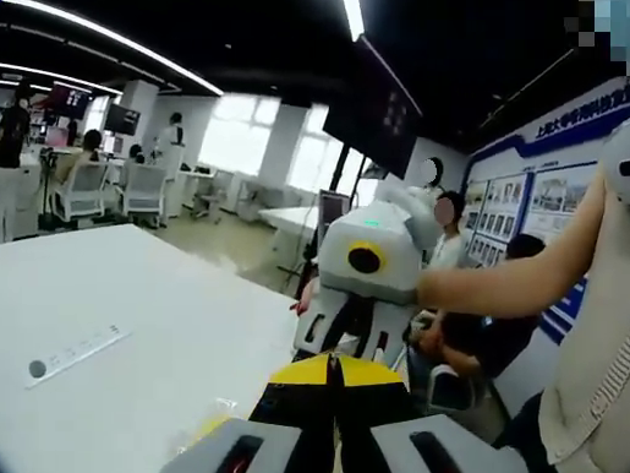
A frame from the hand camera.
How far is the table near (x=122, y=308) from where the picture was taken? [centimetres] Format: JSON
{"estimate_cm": 45.7}

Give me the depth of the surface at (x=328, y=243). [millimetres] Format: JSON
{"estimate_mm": 182}

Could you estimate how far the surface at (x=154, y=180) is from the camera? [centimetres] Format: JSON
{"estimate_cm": 251.4}

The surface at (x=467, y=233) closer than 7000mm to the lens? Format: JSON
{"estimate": true}

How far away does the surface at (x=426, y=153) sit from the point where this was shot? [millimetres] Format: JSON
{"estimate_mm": 4204}

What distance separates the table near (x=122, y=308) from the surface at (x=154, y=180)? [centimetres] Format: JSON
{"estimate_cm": 261.0}

